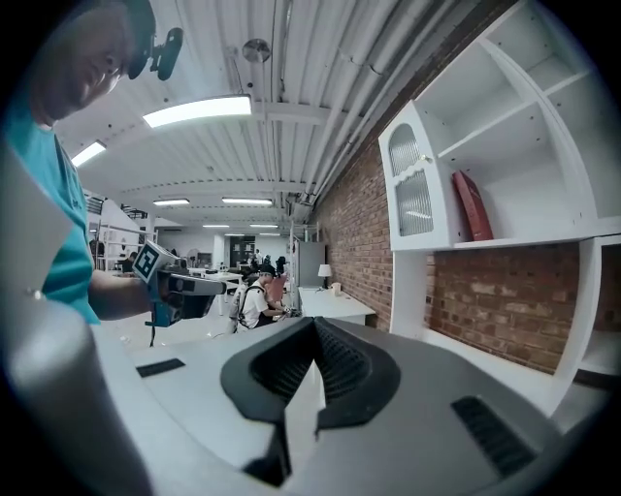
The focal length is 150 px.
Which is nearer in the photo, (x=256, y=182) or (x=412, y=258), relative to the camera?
(x=412, y=258)

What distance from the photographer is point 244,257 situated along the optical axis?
154.90 inches

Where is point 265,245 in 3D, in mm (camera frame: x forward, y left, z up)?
(4024, 1394, 78)

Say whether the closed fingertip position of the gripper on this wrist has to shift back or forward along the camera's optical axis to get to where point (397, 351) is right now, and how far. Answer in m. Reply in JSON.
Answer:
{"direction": "back", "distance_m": 0.057}

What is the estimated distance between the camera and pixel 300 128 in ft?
5.33

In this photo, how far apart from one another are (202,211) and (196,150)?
7.796 ft

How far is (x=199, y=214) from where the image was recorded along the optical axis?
3.67 metres

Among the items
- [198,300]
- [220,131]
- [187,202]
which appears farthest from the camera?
[187,202]

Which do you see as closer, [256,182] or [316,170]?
[316,170]

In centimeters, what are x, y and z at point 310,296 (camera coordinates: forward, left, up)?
(171.2, 4.7, -58.3)

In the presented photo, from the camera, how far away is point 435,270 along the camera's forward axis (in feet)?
2.25

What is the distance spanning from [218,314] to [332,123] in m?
3.52

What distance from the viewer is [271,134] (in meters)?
1.69

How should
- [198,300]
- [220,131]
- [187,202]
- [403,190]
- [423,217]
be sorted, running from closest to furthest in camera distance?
[198,300] → [423,217] → [403,190] → [220,131] → [187,202]

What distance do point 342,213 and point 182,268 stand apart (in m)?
2.02

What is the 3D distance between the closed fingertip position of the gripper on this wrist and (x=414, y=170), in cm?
65.4

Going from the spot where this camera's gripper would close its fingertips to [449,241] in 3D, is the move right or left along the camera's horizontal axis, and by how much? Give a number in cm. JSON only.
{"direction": "right", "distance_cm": 42.2}

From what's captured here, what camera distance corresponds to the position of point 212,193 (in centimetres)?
286.1

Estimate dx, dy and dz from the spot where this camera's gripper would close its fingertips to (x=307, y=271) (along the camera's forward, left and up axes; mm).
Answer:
(2472, 131, -362)

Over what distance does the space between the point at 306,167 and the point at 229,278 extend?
8.705 feet

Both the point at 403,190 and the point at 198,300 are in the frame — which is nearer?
the point at 198,300

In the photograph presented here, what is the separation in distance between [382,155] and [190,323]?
332.7cm

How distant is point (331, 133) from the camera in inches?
51.07

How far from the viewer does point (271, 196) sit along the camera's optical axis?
11.424ft

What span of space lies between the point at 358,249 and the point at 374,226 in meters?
0.36

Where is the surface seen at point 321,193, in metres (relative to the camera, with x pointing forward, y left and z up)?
(3.031, -0.144, 1.180)

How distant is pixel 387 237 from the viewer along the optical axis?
1118 mm
